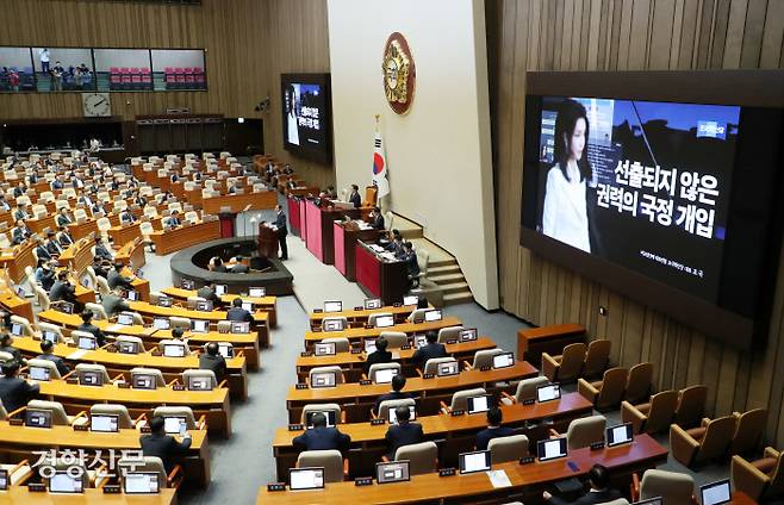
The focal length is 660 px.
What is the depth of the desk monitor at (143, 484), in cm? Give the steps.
Opposite edges: (123, 484), (159, 484)
Real size ≈ 30.5 cm
Size in pixels = 159 - 123 = 36 px
Depth = focal length * real size / size in pixels = 660 * 30.5 / 36 = 559.2 cm
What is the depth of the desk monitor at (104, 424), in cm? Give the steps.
Opposite edges: (89, 423), (118, 423)
Real size ≈ 29.7 cm
Size in pixels = 118 - 89 = 29 px
Depth = focal length * real size / size in pixels = 660 * 29.7 / 29 = 675.9 cm
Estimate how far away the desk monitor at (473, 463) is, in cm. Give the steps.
Opposite edges: (459, 464), (491, 459)
Real size ≈ 29.2 cm
Size in pixels = sqrt((491 - 459)^2 + (464 - 459)^2) = 32 px
Depth = focal length * real size / size in pixels = 660 * 29.2 / 32 = 602.2 cm
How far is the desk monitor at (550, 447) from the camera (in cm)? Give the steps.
Opposite edges: (537, 451), (567, 446)
Real size ≈ 28.8 cm
Size in pixels = sqrt((567 - 537)^2 + (451 - 446)^2) = 30 px
Depth = focal length * real size / size in pixels = 660 * 28.8 / 30 = 633.6 cm
